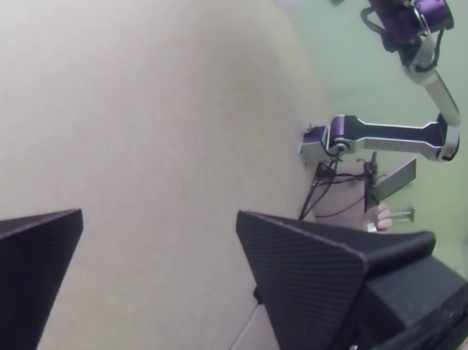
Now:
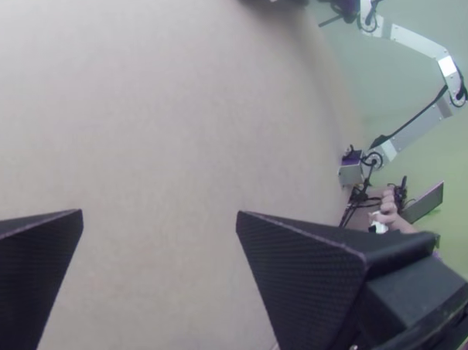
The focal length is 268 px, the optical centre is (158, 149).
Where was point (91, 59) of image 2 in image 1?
[3, 44]
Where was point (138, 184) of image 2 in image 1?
[57, 176]
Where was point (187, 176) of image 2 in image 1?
[114, 164]
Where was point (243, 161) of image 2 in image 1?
[182, 144]
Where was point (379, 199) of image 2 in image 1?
[348, 176]
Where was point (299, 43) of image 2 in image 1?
[253, 14]
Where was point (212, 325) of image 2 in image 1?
[161, 323]
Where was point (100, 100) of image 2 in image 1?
[11, 87]
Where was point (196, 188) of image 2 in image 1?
[126, 177]
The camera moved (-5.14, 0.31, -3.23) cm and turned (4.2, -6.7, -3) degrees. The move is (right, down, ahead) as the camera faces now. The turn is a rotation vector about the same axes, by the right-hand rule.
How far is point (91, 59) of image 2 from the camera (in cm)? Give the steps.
In image 1: (3, 44)
Lens distortion: too large to triangulate
Depth by eye ≈ 28.6 cm
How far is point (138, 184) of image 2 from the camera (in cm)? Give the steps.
In image 1: (57, 176)
Lens distortion: too large to triangulate
Depth by eye ≈ 29.3 cm
